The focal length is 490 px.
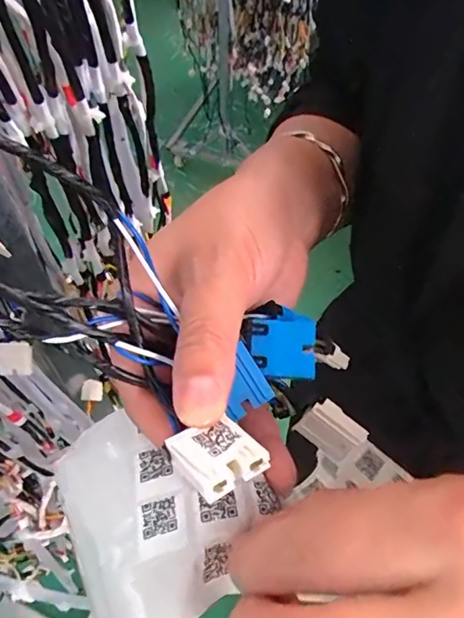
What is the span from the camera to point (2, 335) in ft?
1.235

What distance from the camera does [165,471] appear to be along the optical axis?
0.183 metres

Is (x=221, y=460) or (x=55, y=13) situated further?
(x=55, y=13)

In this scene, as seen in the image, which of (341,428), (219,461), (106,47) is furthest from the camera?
(106,47)

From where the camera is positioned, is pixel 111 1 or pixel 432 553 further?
pixel 111 1

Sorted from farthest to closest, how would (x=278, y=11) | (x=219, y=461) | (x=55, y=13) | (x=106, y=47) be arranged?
(x=278, y=11)
(x=106, y=47)
(x=55, y=13)
(x=219, y=461)

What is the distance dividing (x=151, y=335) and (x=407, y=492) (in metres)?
0.109

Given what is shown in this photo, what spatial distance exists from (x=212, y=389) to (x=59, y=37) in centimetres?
33.0

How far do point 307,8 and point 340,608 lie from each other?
1.771 metres

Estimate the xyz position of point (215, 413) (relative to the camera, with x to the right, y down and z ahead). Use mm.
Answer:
(-5, 35, 162)

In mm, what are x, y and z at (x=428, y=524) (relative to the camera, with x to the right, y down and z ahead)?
(44, 49, 111)

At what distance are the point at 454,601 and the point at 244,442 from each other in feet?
0.227

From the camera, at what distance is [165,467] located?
0.605 ft

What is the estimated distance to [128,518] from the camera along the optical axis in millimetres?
177

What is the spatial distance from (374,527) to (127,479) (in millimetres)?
101

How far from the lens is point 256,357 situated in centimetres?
19.3

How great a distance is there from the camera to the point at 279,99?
1.758 meters

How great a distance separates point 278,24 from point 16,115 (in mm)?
1422

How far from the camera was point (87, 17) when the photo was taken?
0.385 meters

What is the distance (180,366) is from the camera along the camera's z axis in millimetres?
168

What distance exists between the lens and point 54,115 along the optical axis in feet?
1.291

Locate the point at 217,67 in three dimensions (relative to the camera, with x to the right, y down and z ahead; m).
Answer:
(-0.054, -0.914, 1.863)

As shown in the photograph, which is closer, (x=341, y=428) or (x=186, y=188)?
(x=341, y=428)
